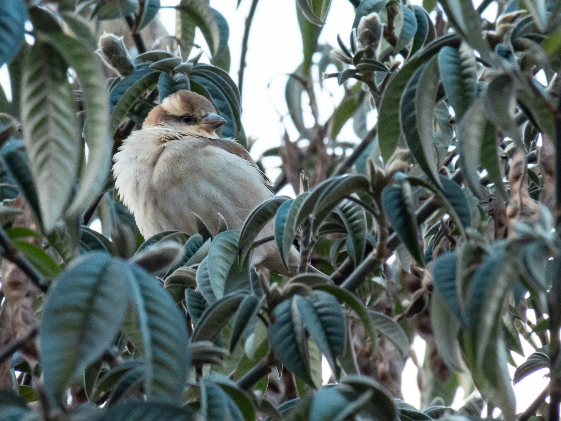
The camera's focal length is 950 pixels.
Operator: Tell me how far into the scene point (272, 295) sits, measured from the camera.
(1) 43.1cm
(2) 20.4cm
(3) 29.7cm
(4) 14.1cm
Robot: (1)
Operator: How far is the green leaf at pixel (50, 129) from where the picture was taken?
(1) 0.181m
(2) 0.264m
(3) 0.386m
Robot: (3)
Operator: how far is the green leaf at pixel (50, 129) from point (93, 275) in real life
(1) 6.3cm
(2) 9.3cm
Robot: (1)
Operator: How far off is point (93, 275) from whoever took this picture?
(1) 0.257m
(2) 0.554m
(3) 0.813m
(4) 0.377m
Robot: (4)
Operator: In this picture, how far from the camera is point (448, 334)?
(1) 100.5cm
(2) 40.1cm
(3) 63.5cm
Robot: (2)
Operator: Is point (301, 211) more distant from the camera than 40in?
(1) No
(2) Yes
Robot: (1)
